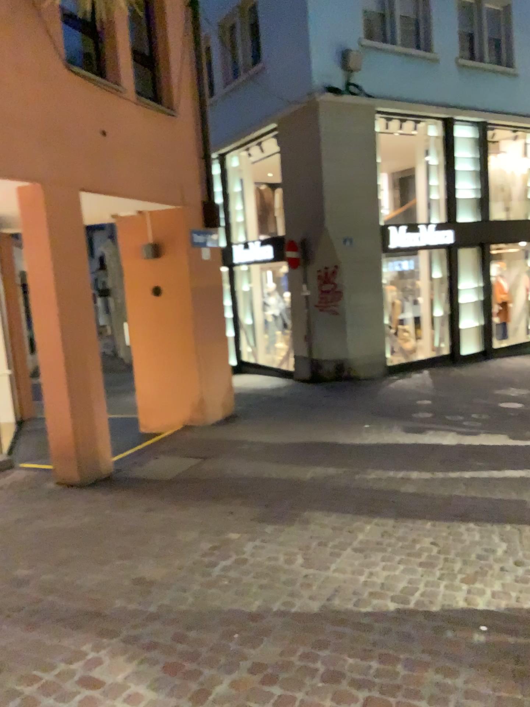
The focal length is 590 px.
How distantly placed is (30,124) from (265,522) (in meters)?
3.56

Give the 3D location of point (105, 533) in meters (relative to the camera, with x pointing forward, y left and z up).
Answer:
(3.96, 1.07, -1.26)

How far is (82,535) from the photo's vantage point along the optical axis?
12.9 ft

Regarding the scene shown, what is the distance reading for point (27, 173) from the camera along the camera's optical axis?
4656mm

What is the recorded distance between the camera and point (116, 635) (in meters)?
2.71

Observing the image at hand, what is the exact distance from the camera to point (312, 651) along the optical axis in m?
2.54

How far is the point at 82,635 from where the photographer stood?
8.91ft

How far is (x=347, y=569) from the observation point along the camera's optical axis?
131 inches

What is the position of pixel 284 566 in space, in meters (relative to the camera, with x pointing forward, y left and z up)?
(3.37, -0.12, -1.26)

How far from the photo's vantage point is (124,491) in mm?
4848

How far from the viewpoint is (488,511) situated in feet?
13.4

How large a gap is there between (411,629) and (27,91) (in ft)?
15.2

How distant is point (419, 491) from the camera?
4562 mm

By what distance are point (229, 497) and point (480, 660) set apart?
2.51m

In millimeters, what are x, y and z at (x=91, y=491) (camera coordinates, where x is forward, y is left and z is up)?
(4859, 1423, -1201)

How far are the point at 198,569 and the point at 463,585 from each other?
1.44 m
